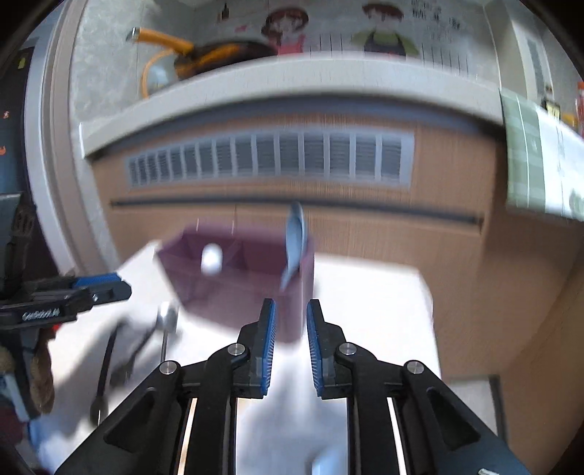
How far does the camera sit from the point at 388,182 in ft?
0.972

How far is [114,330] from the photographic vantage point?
253mm

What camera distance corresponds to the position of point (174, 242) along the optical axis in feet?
0.886

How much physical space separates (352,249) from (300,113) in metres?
0.231

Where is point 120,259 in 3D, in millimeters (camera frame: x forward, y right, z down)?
(601, -578, 39)

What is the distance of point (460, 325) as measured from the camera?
375 mm

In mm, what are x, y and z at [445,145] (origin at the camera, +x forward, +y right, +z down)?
(242, 222, -147)

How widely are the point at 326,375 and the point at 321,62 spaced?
319mm

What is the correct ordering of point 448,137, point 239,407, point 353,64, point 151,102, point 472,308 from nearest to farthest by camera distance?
point 239,407 → point 353,64 → point 448,137 → point 151,102 → point 472,308

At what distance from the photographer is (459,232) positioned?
293 mm

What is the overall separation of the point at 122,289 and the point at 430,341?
1.127 feet

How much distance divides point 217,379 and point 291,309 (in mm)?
146

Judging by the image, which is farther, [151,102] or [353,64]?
[151,102]

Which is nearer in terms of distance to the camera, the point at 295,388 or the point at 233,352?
the point at 233,352

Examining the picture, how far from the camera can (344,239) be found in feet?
1.192

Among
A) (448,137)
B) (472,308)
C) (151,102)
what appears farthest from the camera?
(472,308)

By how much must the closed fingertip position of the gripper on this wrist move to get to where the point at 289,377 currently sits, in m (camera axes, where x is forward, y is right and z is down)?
(0.082, -0.003, 0.102)

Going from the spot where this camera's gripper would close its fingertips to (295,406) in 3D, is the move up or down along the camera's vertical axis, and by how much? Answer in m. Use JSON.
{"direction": "down", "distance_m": 0.119}

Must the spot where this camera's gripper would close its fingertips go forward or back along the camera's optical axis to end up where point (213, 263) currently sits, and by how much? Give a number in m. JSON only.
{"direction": "forward", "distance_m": 0.084}

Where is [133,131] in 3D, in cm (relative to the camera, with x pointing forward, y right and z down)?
(33.3, -32.6, -24.0)

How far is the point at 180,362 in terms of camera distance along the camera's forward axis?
22.3 centimetres

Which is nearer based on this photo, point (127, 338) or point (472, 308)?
point (127, 338)

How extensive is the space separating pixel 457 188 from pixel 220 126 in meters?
0.389

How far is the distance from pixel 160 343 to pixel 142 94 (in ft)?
2.628

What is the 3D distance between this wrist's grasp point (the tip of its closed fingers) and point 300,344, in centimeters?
14.3

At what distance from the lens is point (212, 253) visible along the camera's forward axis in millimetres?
217

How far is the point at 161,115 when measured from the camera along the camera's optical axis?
30.1cm
